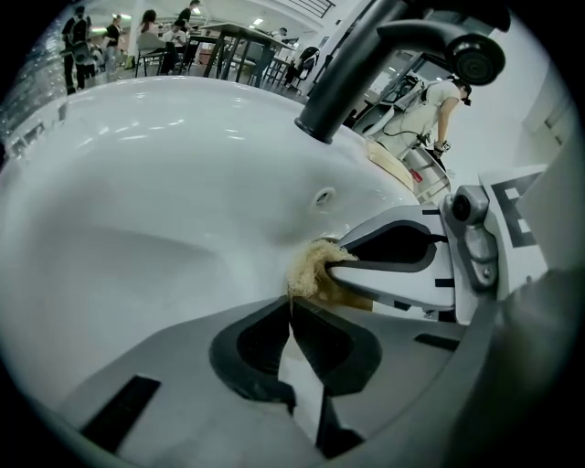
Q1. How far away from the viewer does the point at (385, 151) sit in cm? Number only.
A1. 20.2

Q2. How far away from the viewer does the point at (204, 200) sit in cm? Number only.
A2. 9.6

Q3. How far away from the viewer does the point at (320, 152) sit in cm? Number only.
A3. 12.6

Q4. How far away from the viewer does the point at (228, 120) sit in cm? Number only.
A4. 8.2

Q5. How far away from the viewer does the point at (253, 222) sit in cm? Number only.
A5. 11.2

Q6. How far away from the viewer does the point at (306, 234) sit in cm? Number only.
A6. 14.2

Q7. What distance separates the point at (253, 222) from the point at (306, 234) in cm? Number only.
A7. 5.7

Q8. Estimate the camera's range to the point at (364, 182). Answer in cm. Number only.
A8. 17.0

